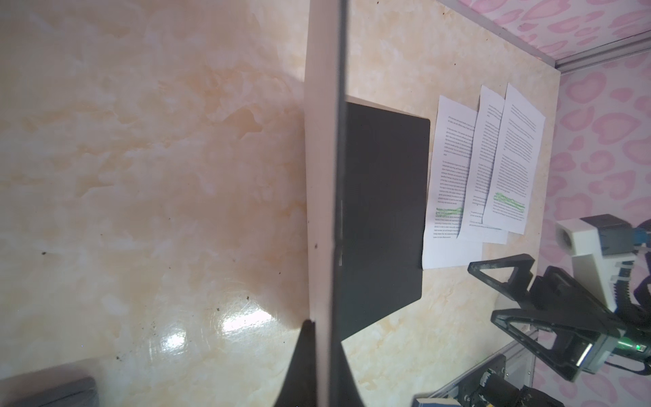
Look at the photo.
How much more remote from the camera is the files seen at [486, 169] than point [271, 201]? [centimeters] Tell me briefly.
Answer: About 21.4 centimetres.
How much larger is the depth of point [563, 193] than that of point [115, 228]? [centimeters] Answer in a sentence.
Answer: Point [563, 193] is farther by 45.4 centimetres.
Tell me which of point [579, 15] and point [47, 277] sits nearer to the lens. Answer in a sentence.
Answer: Pretty sure it's point [47, 277].
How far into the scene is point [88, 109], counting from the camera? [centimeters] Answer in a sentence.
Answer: That's 19.7 centimetres.
